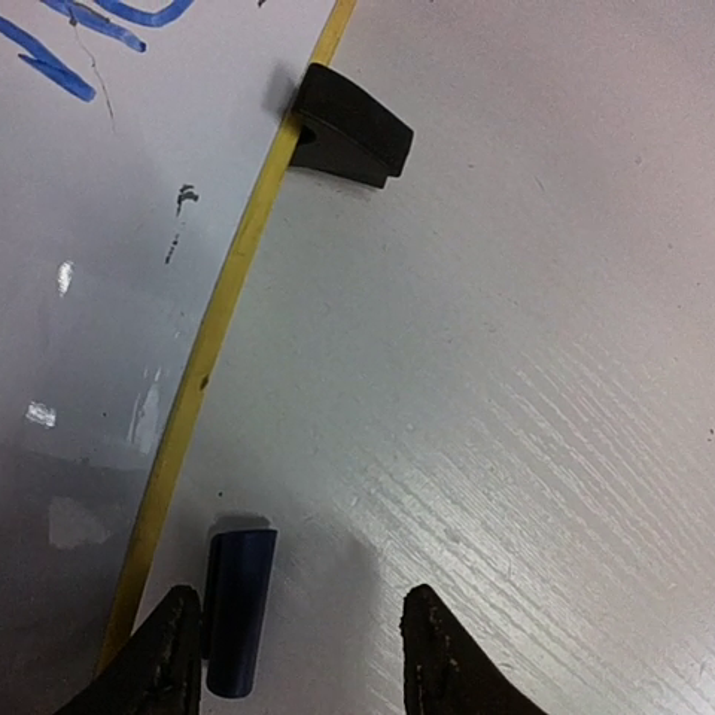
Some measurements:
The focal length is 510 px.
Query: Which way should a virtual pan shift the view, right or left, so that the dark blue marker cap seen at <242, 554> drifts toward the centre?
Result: left
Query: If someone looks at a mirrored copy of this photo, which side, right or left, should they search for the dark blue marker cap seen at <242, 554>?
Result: right
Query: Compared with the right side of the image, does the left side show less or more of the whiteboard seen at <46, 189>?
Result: more
